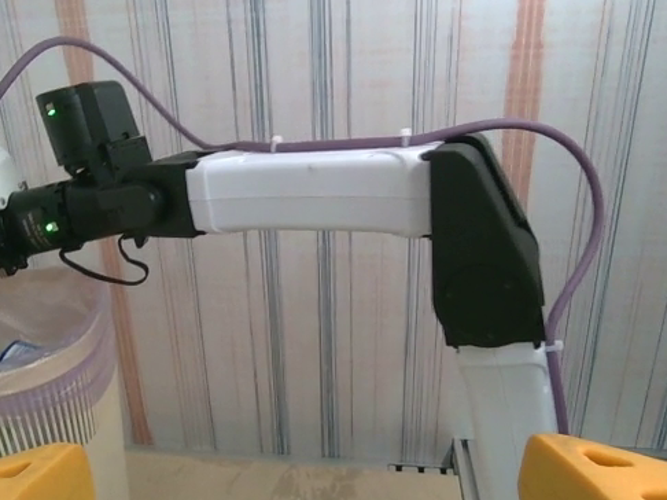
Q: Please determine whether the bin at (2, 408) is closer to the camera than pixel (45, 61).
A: yep
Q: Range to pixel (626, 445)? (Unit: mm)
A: 746 mm
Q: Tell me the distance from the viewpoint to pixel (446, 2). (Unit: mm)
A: 590 mm
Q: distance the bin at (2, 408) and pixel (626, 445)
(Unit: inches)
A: 29.9 in
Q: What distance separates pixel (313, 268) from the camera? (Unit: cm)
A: 70.0 cm
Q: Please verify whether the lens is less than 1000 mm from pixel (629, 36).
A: yep
